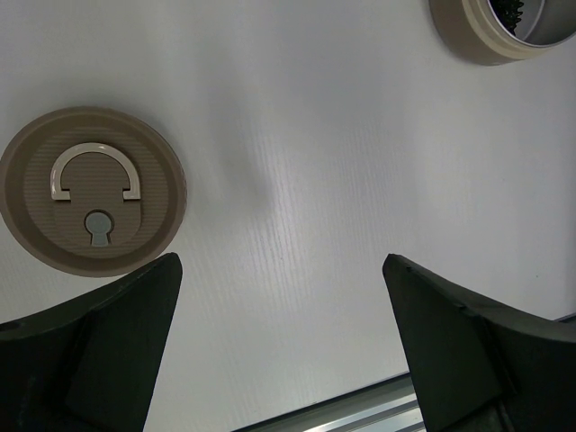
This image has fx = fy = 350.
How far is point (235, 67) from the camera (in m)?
0.253
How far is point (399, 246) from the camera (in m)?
0.315
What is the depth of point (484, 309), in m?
0.088
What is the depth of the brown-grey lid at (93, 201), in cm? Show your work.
Real size ≈ 11.3 cm
Edge pixels: (93, 107), (93, 276)
Size in the image = 276 - 107 = 169 px
Depth = focal length × real size / size in the image = 350 × 11.3 / 169 = 23.4 cm
